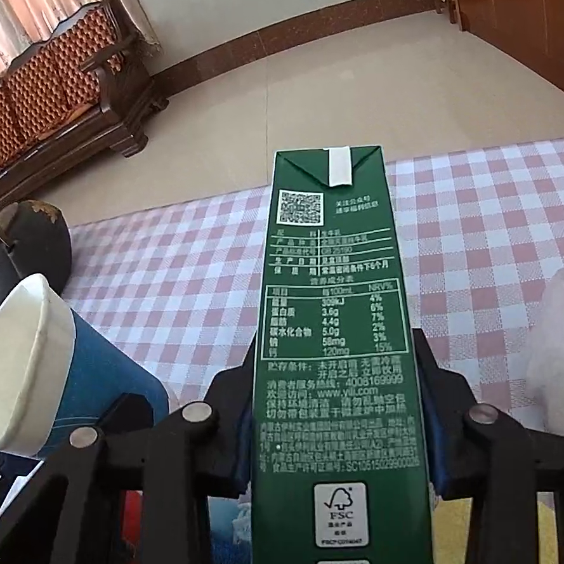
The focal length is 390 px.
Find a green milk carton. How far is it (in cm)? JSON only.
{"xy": [334, 359], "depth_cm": 8.8}
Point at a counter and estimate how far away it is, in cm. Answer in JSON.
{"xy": [524, 219], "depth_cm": 23.0}
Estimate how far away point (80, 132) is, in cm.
164.0
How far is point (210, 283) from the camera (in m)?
0.278
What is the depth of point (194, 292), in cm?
27.5
